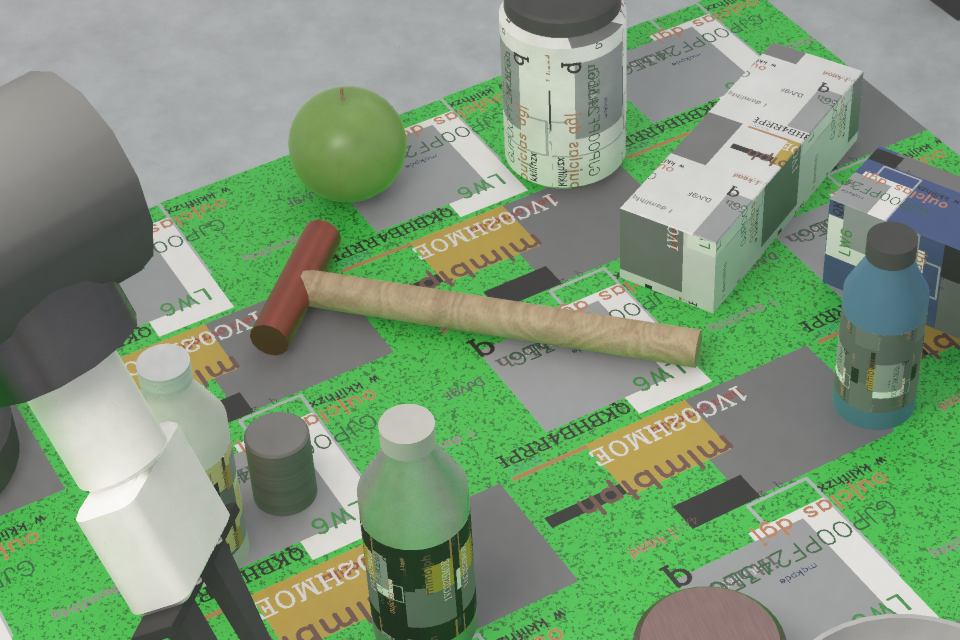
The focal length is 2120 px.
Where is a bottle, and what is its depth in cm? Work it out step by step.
Position in the image: (881, 331)
Endpoints: (840, 321), (924, 330)
Apparent size = √((924 - 840)² + (330 - 321)²) = 84 px
Physical size ≈ 5.0 cm
Distance = focal length × physical size / apparent size = 2120 × 5.0 / 84 = 126.2 cm
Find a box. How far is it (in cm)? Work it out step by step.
Position in the image: (739, 176)
Endpoints: (690, 132), (792, 216)
Apparent size = √((792 - 690)² + (216 - 132)²) = 132 px
Physical size ≈ 9.4 cm
Distance = focal length × physical size / apparent size = 2120 × 9.4 / 132 = 151.0 cm
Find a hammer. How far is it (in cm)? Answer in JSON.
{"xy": [450, 310], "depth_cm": 139.5}
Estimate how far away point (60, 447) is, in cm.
96.3
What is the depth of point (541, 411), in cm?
135.3
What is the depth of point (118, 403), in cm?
95.8
